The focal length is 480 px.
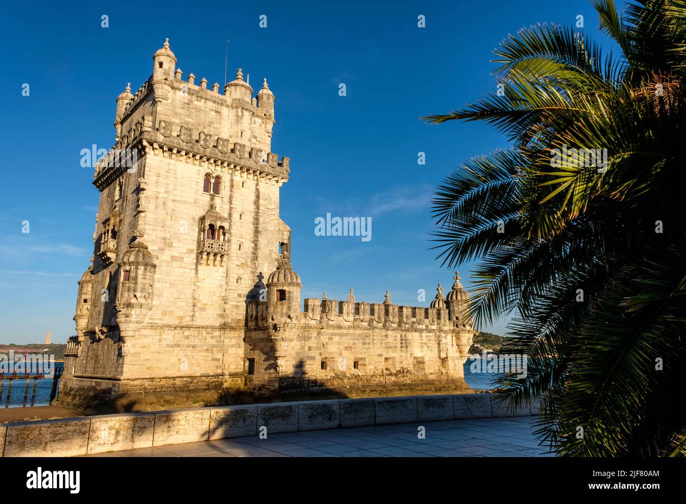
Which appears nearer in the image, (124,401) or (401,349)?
(124,401)

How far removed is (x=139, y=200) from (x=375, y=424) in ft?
56.8

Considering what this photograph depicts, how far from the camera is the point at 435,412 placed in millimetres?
13883

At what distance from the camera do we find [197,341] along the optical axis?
958 inches

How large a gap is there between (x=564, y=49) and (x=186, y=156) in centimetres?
2181

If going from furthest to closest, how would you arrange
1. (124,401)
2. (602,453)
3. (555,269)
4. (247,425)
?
(124,401) → (247,425) → (555,269) → (602,453)

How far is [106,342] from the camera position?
24469 millimetres

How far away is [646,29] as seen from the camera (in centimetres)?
696

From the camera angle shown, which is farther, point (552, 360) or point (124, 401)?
point (124, 401)

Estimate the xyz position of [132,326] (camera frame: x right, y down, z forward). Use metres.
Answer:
(-9.83, 3.48, 22.19)

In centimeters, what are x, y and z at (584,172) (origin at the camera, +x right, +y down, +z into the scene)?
(262, -87, 517)

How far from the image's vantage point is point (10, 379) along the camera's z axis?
140ft

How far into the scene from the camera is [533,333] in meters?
7.34

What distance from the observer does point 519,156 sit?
7.16 metres

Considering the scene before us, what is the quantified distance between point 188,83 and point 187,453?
23.7m

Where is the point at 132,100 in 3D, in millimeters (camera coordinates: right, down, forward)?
(-13486, -9705, 30453)

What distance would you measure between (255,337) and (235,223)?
6.50 m

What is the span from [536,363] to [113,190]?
27464mm

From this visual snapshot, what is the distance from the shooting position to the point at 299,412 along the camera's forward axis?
38.6 feet

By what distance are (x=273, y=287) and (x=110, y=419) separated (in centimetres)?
1599

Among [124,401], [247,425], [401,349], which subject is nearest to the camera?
[247,425]

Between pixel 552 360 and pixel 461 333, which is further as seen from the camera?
pixel 461 333

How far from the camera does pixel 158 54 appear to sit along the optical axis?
86.3 feet
